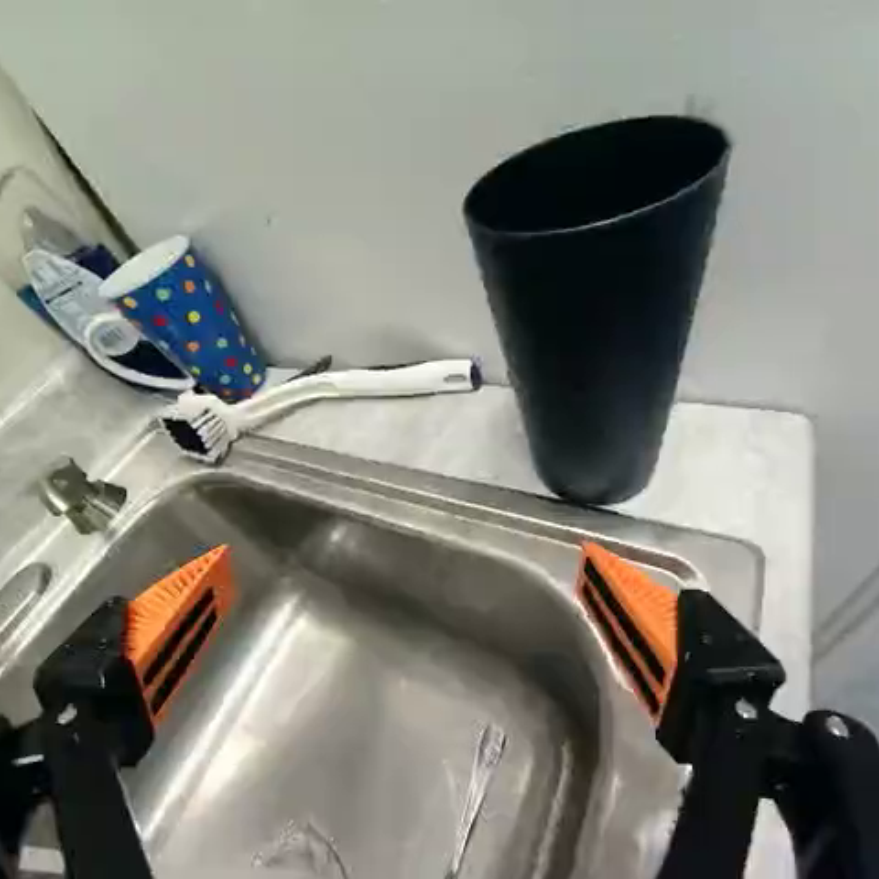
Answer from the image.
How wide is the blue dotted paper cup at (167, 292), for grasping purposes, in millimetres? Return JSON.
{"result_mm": 76}

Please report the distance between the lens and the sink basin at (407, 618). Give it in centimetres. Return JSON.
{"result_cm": 43.3}

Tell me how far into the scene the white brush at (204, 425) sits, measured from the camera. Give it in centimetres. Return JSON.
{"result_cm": 37.6}

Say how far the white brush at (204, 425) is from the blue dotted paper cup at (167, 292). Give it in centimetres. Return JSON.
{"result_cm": 11.3}

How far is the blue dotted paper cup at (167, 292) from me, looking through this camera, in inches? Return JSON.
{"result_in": 14.1}

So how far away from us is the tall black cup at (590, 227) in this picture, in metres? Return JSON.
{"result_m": 0.133}

